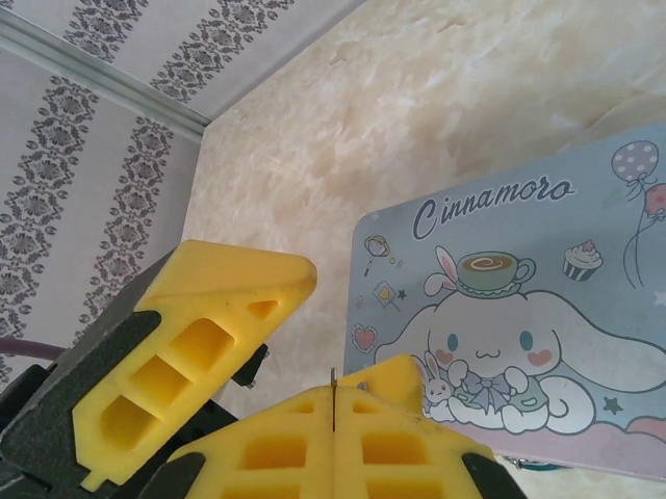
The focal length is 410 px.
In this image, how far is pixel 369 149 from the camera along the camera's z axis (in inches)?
15.58

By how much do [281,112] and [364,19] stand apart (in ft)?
0.51

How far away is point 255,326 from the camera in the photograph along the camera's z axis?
92 millimetres

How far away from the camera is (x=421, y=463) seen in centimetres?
6.8

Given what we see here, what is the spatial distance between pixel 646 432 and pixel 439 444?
115 millimetres

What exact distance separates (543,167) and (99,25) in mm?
677

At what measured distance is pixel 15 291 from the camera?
57.0cm

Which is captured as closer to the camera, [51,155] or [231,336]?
[231,336]

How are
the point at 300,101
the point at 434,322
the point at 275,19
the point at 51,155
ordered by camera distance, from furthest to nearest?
the point at 51,155
the point at 275,19
the point at 300,101
the point at 434,322

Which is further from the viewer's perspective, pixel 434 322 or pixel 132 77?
pixel 132 77

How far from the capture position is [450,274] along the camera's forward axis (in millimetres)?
206

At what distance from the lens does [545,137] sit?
269 mm

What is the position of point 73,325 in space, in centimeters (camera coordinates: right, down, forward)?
(-39.2, 10.9, 61.2)

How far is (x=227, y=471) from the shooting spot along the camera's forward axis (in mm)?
60

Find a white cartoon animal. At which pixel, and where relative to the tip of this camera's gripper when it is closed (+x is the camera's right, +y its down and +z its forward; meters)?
[520,313], offset (0.080, -0.010, 0.083)

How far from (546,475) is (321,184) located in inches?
12.62

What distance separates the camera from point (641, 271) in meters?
0.15

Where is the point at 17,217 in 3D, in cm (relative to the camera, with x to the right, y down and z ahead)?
(-45.6, -5.2, 58.4)
